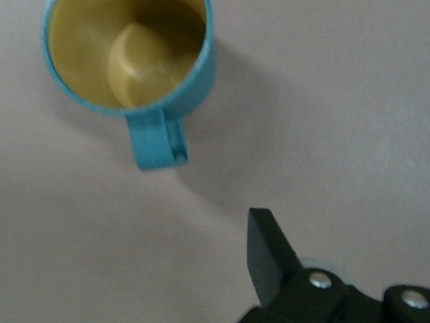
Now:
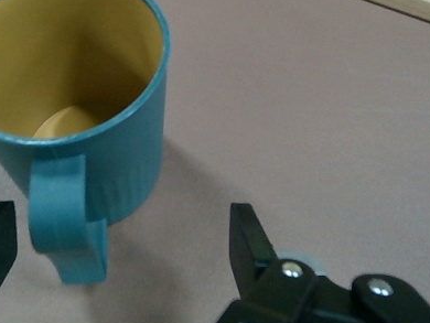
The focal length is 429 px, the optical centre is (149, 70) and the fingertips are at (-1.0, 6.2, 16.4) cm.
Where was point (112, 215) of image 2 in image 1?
[184, 113]
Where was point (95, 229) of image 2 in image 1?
[174, 130]
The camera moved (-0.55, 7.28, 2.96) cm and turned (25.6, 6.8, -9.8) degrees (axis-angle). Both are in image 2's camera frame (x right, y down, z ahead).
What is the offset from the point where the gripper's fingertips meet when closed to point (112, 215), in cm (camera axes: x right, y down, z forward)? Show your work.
Same point in image 1: (184, 113)
Lens distortion: small
Corrected for the turn = (184, 113) rotated by (-25.6, -6.8, 9.8) degrees = (106, 332)
Parallax in y = 332 - 215 = 117 px
Pixels from centre = 332 - 70 = 262 px
Depth = (focal length · move down - pixels from centre · move ahead) / parallax = (429 · 7.28 - 262 · 2.96) / 117 = (3123.12 - 775.52) / 117 = 2347.6 / 117 = 20.1 cm
Right of the camera = (x - centre x) · depth / focal length = (112 - 149) · 20.1 / 429 = -1.7 cm
Down from the camera = (y - centre y) · depth / focal length = (215 - 70) · 20.1 / 429 = 6.8 cm
Offset = (right, down, depth) - fingertips = (-1.7, 6.8, 20.1) - (-1.0, 6.2, 16.4) = (-0.7, 0.6, 3.7) cm
Between the fingers? no
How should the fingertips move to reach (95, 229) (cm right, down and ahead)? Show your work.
Same point in image 1: (174, 130)
Lens distortion: small
Corrected for the turn = (174, 130) rotated by (-25.6, -6.8, 9.8) degrees = (91, 354)
Parallax in y = 354 - 229 = 125 px
Pixels from centre = 354 - 70 = 284 px
Depth = (focal length · move down - pixels from centre · move ahead) / parallax = (429 · 7.28 - 284 · 2.96) / 125 = (3123.12 - 840.64) / 125 = 2282.48 / 125 = 18.3 cm
Right of the camera = (x - centre x) · depth / focal length = (95 - 149) · 18.3 / 429 = -2.3 cm
Down from the camera = (y - centre y) · depth / focal length = (229 - 70) · 18.3 / 429 = 6.8 cm
Offset = (right, down, depth) - fingertips = (-2.3, 6.8, 18.3) - (-1.0, 6.2, 16.4) = (-1.3, 0.6, 1.9) cm
Between the fingers? no
